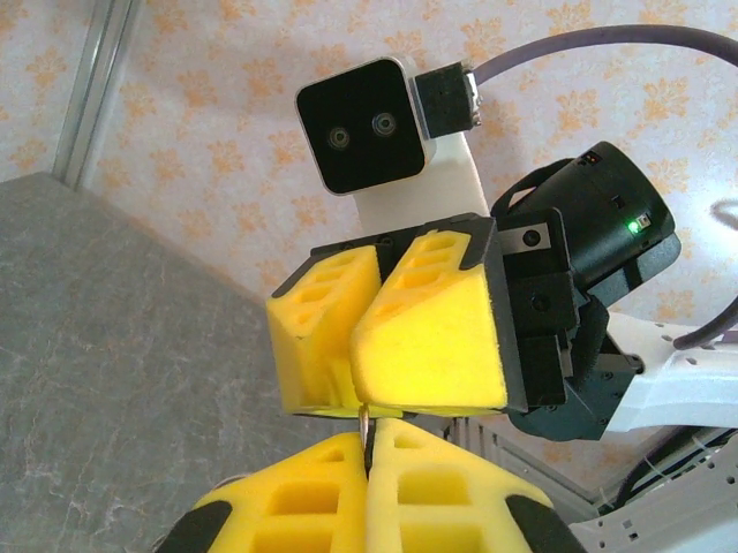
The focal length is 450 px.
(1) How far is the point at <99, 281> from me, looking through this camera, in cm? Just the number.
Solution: 56.3
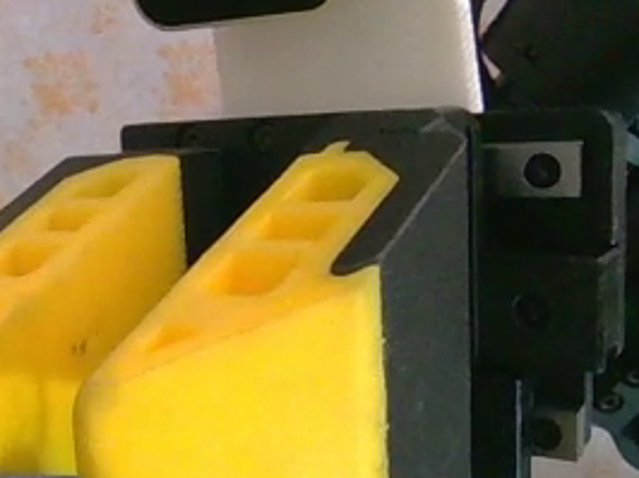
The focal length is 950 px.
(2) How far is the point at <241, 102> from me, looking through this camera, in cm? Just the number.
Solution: 18.7
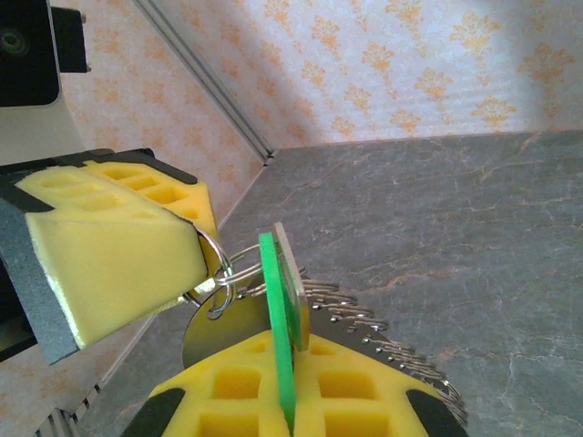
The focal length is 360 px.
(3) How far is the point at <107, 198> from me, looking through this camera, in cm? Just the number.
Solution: 9.7
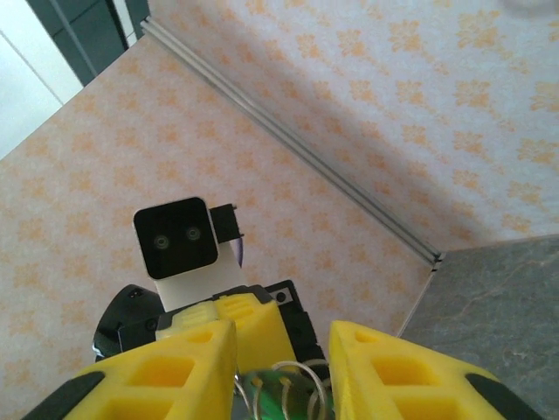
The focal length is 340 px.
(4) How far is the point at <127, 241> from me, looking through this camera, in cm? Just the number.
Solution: 75.7
